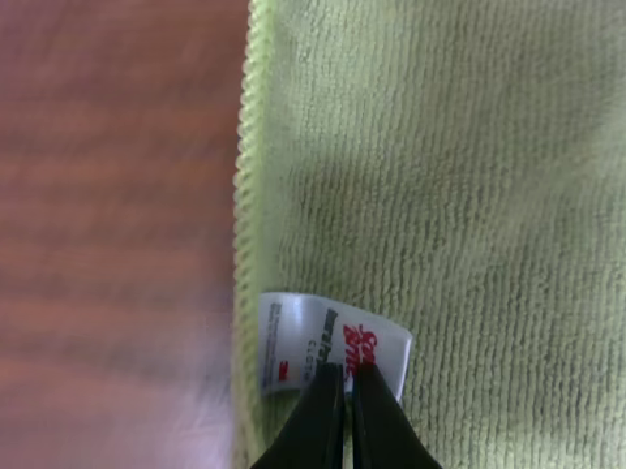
How far are pixel column 185, row 421 and pixel column 601, row 421 from each other?
[A] 9.6 cm
[B] 5.4 cm
[A]
Camera distance of pixel column 185, row 421?
[A] 10.3 cm
[B] 21.8 cm
[A]
How far from the camera would you say pixel column 601, row 421 is?
[A] 8.9 cm
[B] 4.5 cm
[A]
Find the distance between pixel column 360, row 149 and the camera.
[A] 9.1 cm
[B] 15.2 cm
[A]
Find the depth of pixel column 38, row 275.
[A] 20.1 cm
[B] 10.6 cm
[B]
